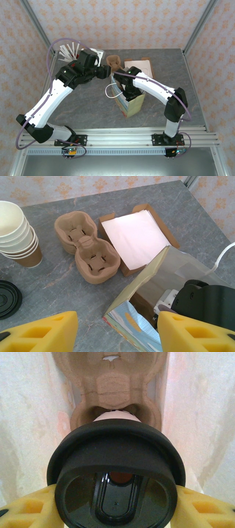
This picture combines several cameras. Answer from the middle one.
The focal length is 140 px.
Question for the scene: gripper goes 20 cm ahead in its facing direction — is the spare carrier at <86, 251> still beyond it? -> yes
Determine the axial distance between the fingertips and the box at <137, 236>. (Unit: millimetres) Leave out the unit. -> 423
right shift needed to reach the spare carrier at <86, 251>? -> no
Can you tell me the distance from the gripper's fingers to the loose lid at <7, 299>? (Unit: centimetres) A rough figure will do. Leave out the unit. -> 37
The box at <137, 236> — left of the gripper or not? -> no
